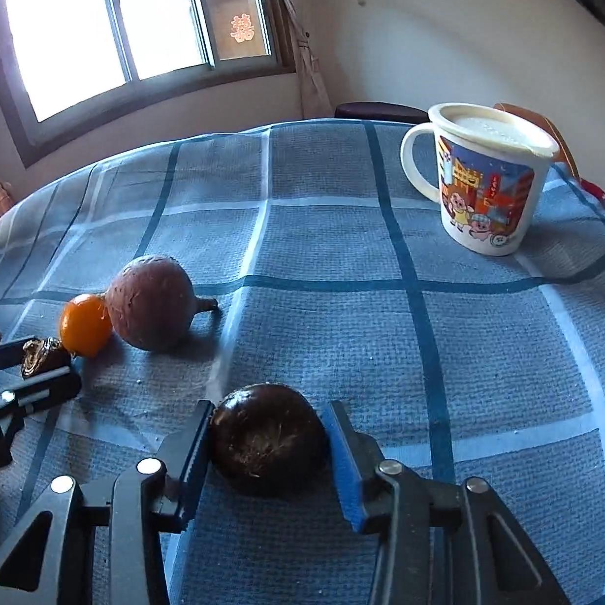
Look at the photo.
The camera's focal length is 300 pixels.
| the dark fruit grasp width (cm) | 4.0 |
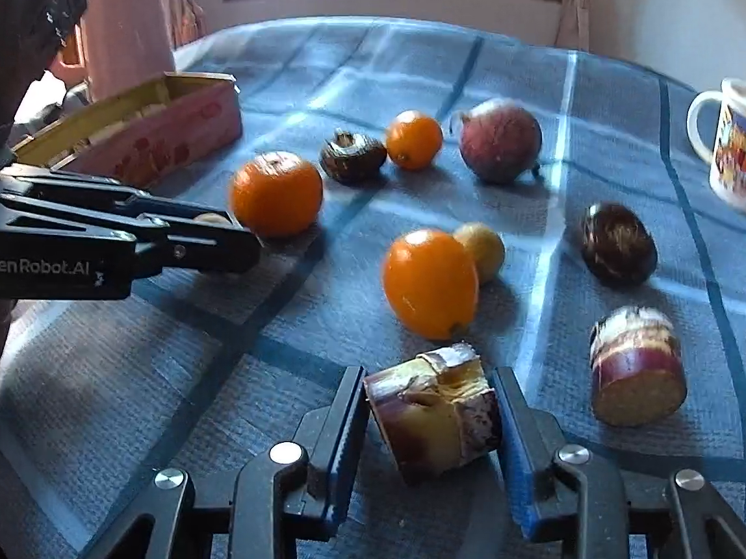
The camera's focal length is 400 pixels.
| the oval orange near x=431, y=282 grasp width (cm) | 3.4 |
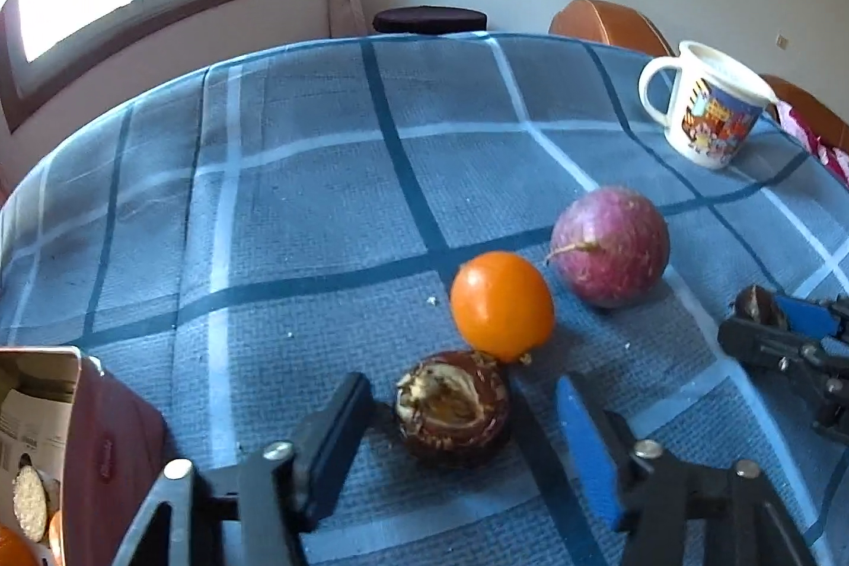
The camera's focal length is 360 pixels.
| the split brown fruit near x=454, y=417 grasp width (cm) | 3.5 |
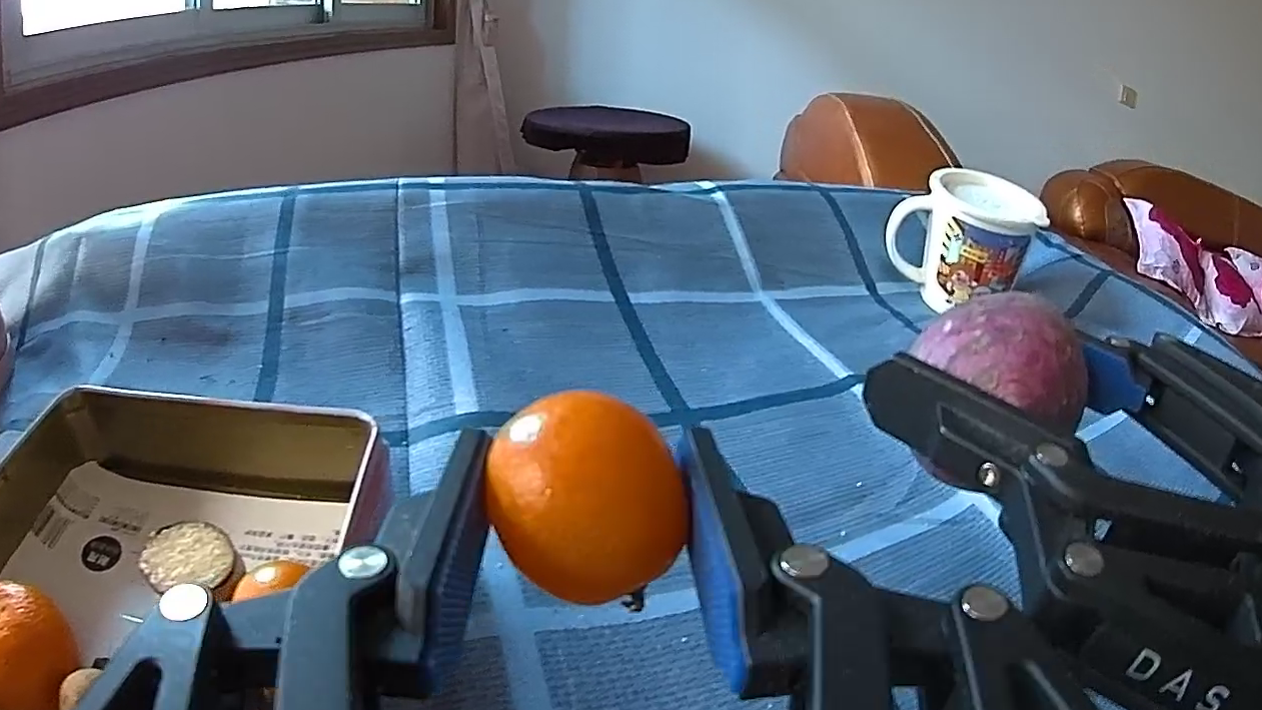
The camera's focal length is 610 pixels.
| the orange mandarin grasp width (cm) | 3.4 |
